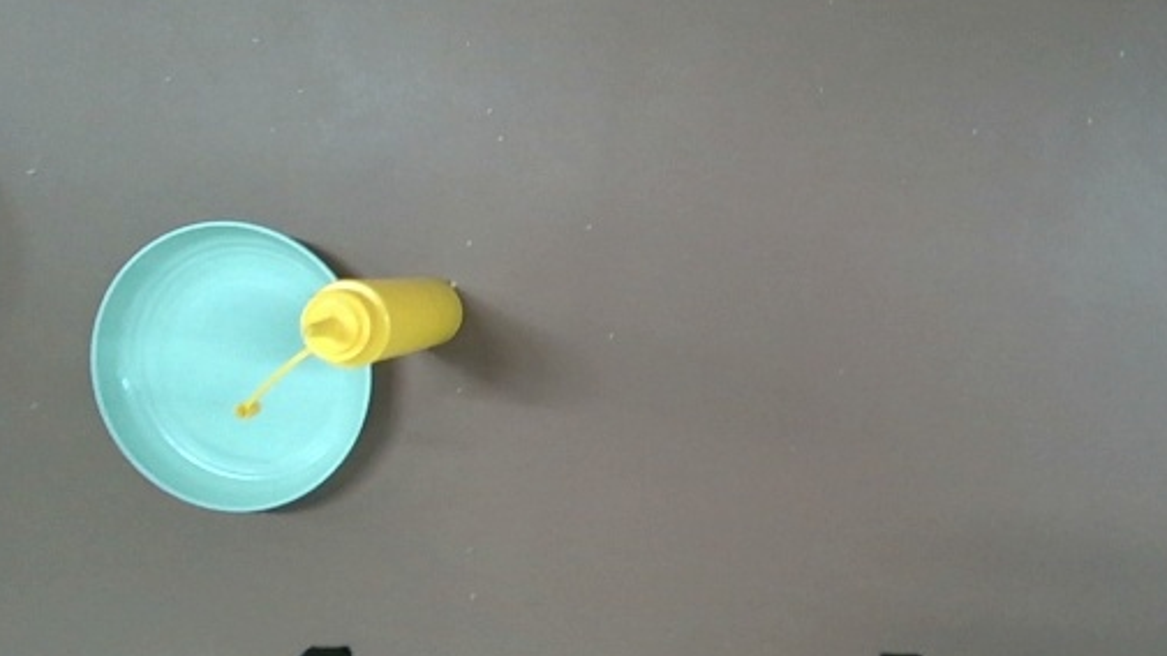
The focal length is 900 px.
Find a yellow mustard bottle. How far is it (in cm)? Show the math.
Position in the image: (391, 319)
Endpoints: (380, 281), (384, 359)
Size in pixels = √((384 − 380)² + (359 − 281)²) = 78 px
Physical size ≈ 4.5 cm
Distance = focal length × physical size / size in pixels = 900 × 4.5 / 78 = 51.9 cm
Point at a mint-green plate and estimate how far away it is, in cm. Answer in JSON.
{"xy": [192, 391], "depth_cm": 62.6}
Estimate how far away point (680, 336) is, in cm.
60.1
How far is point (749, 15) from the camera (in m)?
0.58
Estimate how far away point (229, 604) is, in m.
0.64
